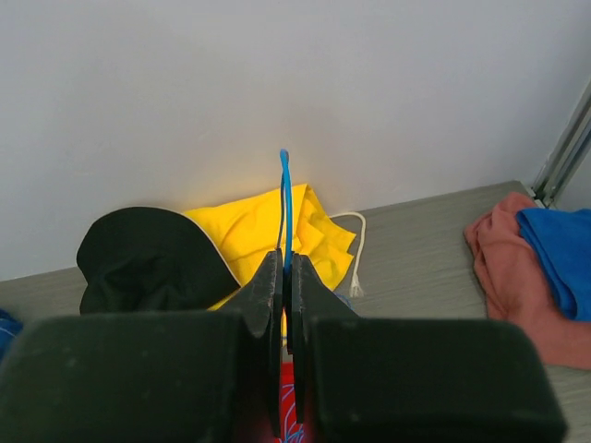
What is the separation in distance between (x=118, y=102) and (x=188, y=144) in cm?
9.3

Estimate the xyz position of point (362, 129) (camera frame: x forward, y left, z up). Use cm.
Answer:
(48.3, -8.8, 12.2)

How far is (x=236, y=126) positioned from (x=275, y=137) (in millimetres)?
53

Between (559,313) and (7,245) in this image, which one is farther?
(7,245)

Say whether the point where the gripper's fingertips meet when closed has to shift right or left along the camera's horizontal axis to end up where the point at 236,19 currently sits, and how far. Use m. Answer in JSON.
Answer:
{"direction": "left", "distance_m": 0.057}

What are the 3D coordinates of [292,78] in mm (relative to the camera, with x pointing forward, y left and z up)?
(415, 5, 164)

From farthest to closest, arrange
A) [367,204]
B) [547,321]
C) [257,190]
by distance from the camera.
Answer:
[367,204] > [257,190] > [547,321]

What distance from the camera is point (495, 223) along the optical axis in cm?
48.5

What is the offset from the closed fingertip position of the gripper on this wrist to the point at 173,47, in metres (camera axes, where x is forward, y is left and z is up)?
(0.222, 0.126, 0.198)

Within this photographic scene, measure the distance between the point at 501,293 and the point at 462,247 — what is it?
0.348ft

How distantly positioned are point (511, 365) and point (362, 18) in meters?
0.410

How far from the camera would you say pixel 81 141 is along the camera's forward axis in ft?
1.457

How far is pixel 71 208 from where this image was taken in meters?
0.527

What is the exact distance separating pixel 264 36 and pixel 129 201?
0.311 metres

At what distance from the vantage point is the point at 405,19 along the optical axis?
378mm

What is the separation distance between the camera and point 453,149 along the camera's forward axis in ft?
1.742

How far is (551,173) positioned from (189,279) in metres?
0.583

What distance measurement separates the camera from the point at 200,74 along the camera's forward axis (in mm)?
398

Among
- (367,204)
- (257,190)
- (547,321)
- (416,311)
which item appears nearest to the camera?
(547,321)

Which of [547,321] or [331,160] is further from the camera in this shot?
[331,160]

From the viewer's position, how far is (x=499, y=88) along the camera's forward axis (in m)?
0.457

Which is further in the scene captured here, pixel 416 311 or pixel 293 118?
pixel 416 311

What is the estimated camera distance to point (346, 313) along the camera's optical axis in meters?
0.086

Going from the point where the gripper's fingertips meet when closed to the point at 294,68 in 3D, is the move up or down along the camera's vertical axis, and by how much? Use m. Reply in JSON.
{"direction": "up", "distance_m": 0.190}

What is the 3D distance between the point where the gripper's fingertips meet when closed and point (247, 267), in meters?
0.359

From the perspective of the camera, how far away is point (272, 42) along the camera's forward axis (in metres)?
0.381

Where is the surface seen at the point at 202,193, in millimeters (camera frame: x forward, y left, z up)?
(538, 140, 41)
